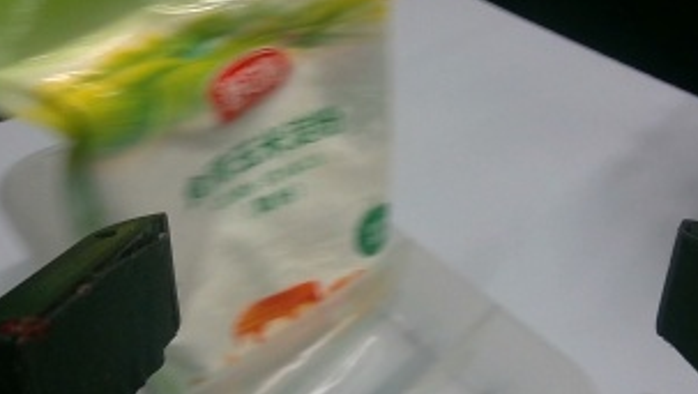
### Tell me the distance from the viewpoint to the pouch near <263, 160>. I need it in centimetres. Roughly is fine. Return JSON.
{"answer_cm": 18}

